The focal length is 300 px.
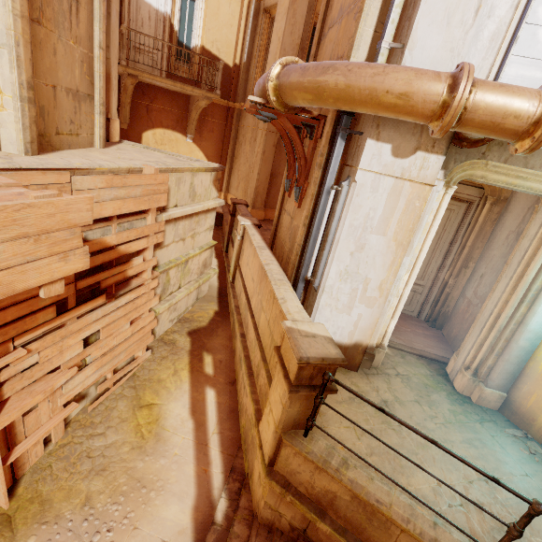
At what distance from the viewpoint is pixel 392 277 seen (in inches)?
173

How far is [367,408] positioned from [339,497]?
1.27m

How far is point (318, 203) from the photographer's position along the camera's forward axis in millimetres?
4487

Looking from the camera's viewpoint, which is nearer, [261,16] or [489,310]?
[489,310]

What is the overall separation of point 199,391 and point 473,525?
487 centimetres

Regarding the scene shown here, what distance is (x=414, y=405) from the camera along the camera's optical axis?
4.67 m

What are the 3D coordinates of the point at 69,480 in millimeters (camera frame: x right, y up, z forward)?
(-3091, -3212, 4639)

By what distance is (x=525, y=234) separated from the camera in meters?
4.57

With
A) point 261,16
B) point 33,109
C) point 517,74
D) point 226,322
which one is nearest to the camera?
point 517,74

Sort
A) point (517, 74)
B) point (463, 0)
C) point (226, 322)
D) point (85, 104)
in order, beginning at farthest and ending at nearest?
point (226, 322) > point (85, 104) > point (517, 74) > point (463, 0)

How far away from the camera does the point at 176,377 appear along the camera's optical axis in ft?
21.5

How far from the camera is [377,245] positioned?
4.30 meters

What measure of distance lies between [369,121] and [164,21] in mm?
11855

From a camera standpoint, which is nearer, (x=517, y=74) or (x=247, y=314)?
(x=517, y=74)

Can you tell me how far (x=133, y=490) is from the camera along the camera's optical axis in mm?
4732

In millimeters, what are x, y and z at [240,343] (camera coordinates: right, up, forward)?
(-630, -1489, 6204)

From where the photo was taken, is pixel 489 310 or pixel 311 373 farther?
pixel 489 310

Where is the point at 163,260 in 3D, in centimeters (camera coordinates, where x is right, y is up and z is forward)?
(-241, 25, 666)

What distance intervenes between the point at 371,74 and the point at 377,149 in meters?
0.89

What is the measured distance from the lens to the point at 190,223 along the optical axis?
23.9 ft

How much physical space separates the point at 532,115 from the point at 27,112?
582 centimetres

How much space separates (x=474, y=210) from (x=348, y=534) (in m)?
6.22

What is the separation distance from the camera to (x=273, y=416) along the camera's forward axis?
391 cm
